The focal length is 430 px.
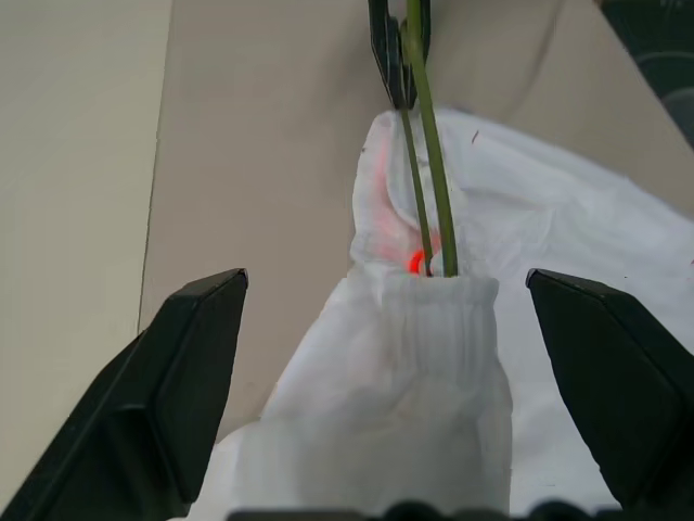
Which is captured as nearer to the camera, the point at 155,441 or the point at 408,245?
the point at 155,441

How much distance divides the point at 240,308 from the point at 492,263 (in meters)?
0.18

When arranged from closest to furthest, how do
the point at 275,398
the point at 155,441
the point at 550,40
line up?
1. the point at 155,441
2. the point at 275,398
3. the point at 550,40

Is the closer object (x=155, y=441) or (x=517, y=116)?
(x=155, y=441)

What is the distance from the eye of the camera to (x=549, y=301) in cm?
9.6

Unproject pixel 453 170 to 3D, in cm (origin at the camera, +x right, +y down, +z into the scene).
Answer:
(6.7, -5.7, 26.9)

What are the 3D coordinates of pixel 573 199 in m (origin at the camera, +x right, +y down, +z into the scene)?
(0.133, -0.037, 0.251)

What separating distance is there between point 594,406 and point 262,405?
19.9 cm

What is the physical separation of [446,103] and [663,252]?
170 millimetres

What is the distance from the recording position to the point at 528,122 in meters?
0.29

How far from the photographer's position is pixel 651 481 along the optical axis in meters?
0.06

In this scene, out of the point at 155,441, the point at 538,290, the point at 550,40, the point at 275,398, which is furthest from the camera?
the point at 550,40

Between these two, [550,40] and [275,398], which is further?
[550,40]

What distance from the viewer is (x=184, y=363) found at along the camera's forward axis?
2.62 inches

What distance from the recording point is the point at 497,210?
260 mm

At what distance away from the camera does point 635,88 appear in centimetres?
28.7

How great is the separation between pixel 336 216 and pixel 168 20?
320 millimetres

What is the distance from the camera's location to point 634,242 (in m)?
0.23

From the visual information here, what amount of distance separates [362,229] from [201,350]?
0.636 feet

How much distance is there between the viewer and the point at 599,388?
0.08 meters

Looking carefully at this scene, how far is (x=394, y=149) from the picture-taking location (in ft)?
0.90

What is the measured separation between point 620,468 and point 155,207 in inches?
13.00

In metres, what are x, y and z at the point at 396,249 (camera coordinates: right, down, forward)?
(0.030, -0.008, 0.258)
